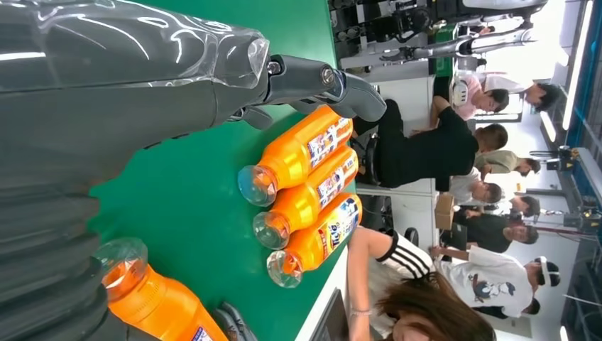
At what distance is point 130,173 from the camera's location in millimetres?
310
